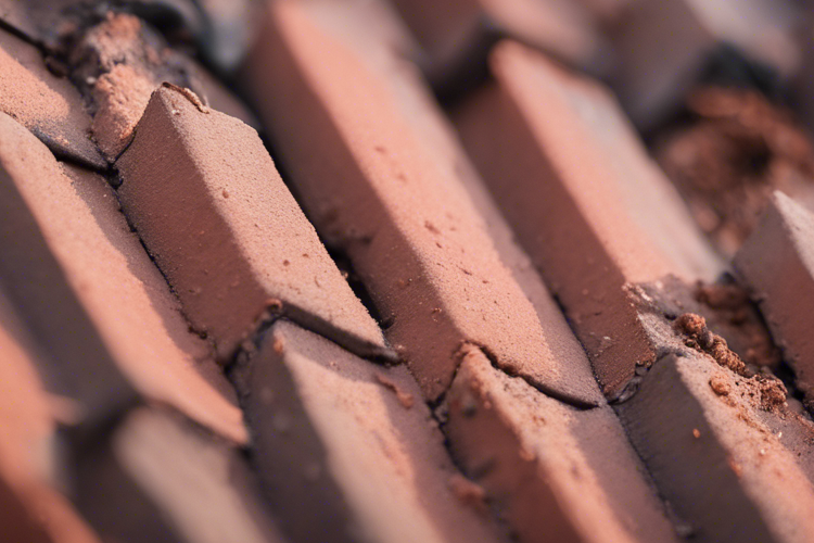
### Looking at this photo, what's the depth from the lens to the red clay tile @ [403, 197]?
approximately 45.9 cm

